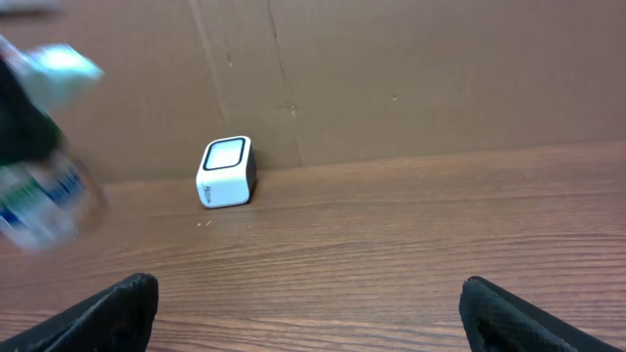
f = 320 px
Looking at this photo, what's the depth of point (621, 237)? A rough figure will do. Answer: Its depth is about 13 inches.
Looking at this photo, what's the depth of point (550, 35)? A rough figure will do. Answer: Its depth is about 19 inches.
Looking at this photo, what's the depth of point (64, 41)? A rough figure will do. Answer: Its depth is about 26 inches.
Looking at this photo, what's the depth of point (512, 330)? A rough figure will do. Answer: Its depth is about 3 inches.
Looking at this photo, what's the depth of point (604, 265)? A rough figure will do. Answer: Its depth is about 12 inches.
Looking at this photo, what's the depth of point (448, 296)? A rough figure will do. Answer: Its depth is about 12 inches.
